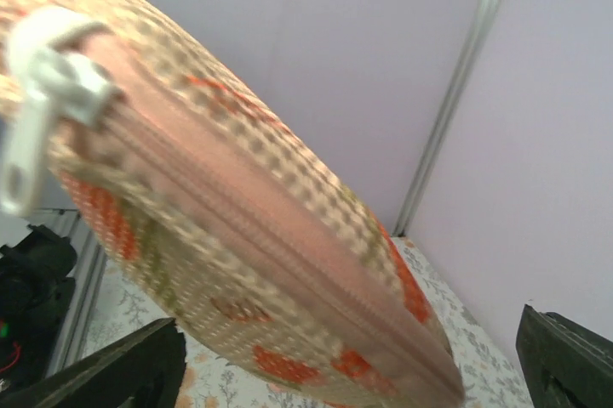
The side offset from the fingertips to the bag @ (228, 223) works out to 26 mm left.
